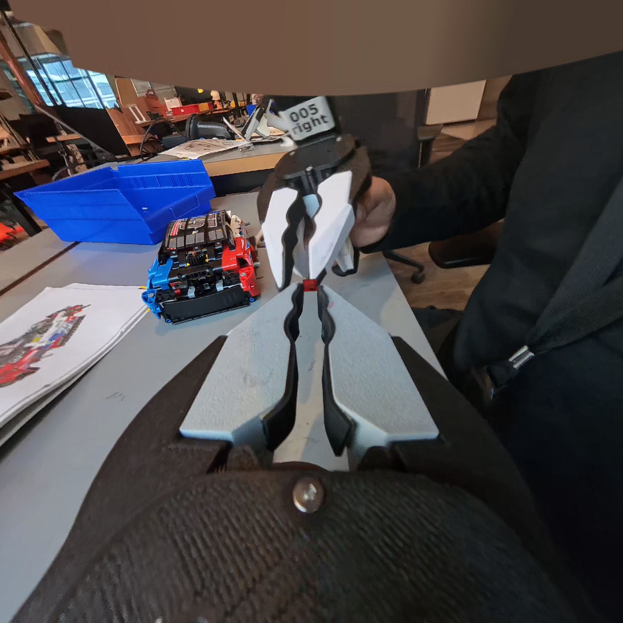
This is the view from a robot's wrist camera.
Out of the point at (557,416) and the point at (469,317), the one further from the camera is the point at (469,317).
In camera coordinates, the point at (16,314) has a depth of 34.8 cm.
Looking at the point at (562,251) and the point at (461,357), the one further back is the point at (461,357).
